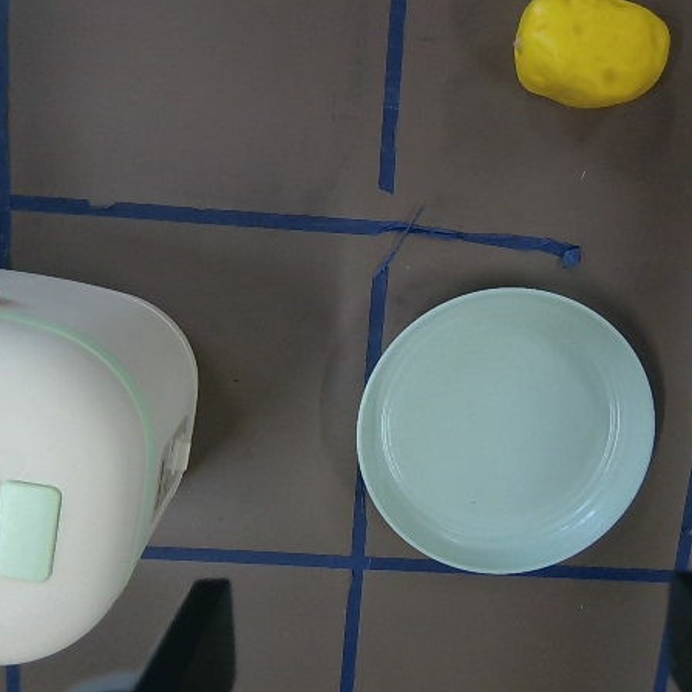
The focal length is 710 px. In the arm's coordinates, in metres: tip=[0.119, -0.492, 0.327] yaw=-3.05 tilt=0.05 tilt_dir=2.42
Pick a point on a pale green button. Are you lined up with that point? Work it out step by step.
Pale green button: at (27, 516)
Where the gripper would land: (395, 359)
Gap right in the picture ≈ -0.165 m
Gap up in the picture ≈ -0.036 m
Picture right, in the arm's axes = (cos(yaw), sin(yaw)) = (cos(-3.05), sin(-3.05)) = (-0.996, -0.091)
Picture up, in the arm's axes = (-sin(yaw), cos(yaw)) = (0.091, -0.996)
Move = gap right × picture right + gap up × picture up = -0.165 × (-0.996, -0.091) + (-0.036) × (0.091, -0.996) = (0.161, 0.051) m
New position = tip + move = (0.119, -0.492) + (0.161, 0.051) = (0.280, -0.441) m
Distance to move = √(0.161² + 0.051²) = 0.169 m
Lined up (within 0.02 m)? 0.169 ≥ 0.02, so no
